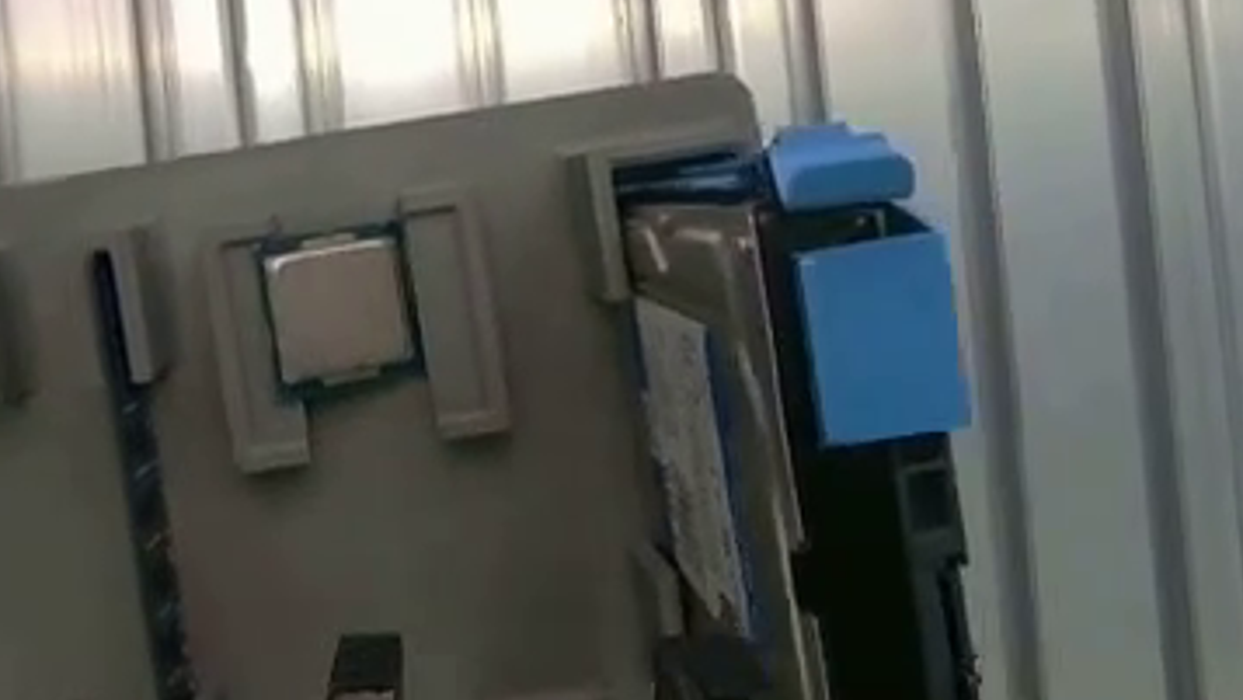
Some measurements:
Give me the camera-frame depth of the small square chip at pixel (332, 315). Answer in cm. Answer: 32.3 centimeters, roughly.
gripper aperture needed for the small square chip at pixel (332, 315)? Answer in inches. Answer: The small square chip at pixel (332, 315): about 1.3 inches.
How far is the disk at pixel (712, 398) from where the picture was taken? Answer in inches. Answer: Around 8.9 inches.
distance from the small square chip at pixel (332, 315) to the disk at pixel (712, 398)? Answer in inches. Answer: About 4.7 inches apart.
